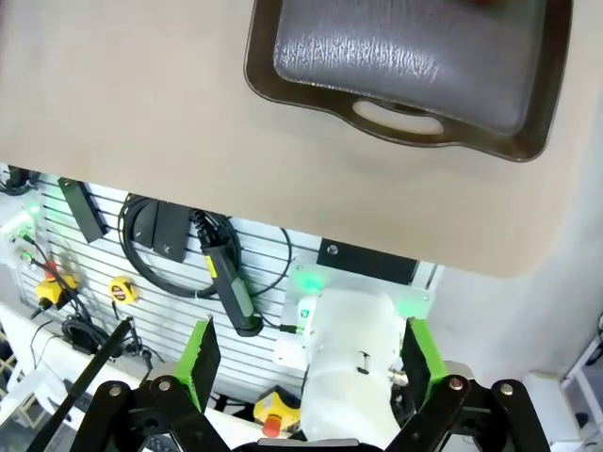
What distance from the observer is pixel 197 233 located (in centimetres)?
52.0

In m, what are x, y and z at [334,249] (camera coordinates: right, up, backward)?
(0.044, -0.024, -0.524)

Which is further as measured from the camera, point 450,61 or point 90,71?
point 90,71

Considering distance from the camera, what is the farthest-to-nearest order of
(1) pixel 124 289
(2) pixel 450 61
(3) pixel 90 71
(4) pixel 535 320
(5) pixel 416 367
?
(4) pixel 535 320
(1) pixel 124 289
(3) pixel 90 71
(2) pixel 450 61
(5) pixel 416 367

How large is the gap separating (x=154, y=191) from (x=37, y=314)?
0.661 meters

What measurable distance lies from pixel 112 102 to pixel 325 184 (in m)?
0.268

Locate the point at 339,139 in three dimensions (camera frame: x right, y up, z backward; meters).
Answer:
(0.032, 0.090, -0.319)

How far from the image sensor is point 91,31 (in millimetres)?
301

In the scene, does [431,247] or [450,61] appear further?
[431,247]

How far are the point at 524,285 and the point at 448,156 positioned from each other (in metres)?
1.357

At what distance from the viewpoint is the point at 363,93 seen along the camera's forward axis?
0.965ft

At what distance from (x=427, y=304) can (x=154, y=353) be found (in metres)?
0.621

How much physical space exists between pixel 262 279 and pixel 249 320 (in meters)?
0.076

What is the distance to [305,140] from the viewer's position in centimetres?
32.5

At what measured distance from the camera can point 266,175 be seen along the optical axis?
13.66 inches

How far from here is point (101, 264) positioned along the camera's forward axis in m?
0.644

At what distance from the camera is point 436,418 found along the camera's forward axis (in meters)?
0.077

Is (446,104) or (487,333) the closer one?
(446,104)

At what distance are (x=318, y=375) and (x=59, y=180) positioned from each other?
604 millimetres

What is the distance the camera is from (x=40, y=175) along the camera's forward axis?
22.50 inches

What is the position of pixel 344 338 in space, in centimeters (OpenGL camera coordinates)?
(5.0, -13.9, -43.7)

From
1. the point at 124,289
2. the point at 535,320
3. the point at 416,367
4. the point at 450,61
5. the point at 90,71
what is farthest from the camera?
the point at 535,320

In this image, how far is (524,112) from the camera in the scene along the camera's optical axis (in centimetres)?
26.9
